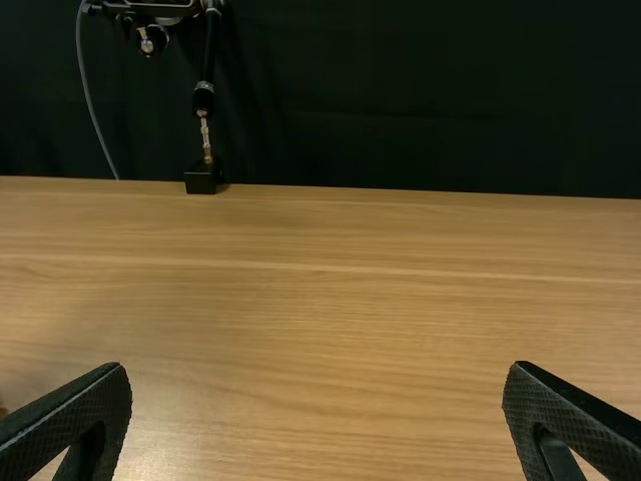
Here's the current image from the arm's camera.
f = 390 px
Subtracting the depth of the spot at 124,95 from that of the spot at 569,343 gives -0.344 m.
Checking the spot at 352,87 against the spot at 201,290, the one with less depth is the spot at 201,290.
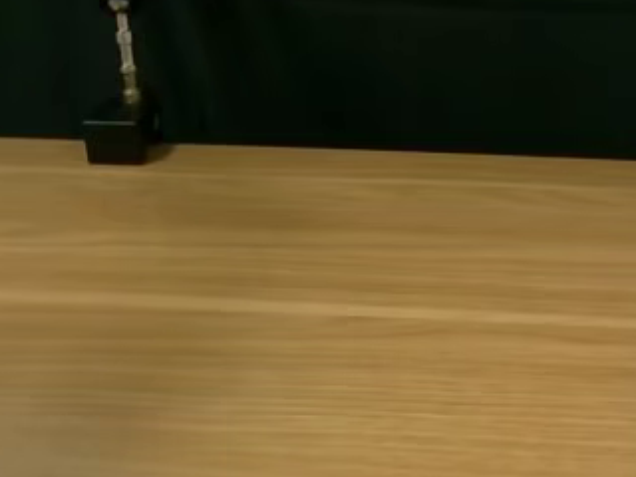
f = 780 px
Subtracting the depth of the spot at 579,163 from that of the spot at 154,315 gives -0.182 m.
